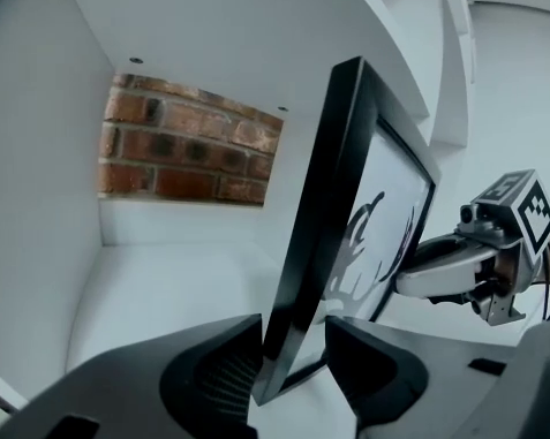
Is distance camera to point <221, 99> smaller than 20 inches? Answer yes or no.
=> Yes.
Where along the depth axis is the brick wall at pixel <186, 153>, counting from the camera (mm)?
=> Approx. 298 millimeters.
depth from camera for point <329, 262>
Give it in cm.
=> Approx. 7.1 centimeters.
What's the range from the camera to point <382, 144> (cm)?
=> Approx. 7.0 centimeters.
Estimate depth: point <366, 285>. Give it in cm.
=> Approx. 10.5 centimeters.
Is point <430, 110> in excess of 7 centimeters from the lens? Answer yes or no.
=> Yes.
